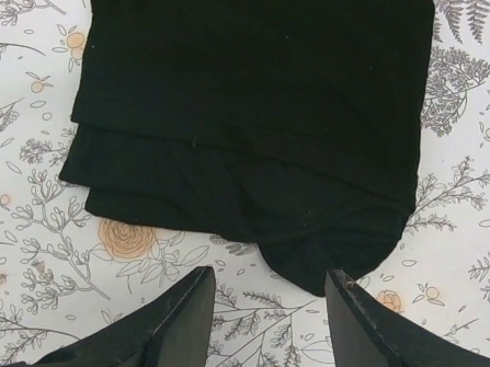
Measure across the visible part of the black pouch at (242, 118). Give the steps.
True size ≈ 21.7 cm
Edges: (79, 89), (419, 150)
Size in pixels = √((419 - 79)² + (150 - 89)²) = 345 px
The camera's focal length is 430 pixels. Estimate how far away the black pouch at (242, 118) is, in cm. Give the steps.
Distance from the camera = focal length × true size / size in pixels = 430 × 21.7 / 345 = 27.0 cm
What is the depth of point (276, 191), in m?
0.260
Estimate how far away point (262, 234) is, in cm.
25.9
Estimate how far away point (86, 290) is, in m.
0.282
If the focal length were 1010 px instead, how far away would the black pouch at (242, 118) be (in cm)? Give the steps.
Distance from the camera = focal length × true size / size in pixels = 1010 × 21.7 / 345 = 63.5 cm
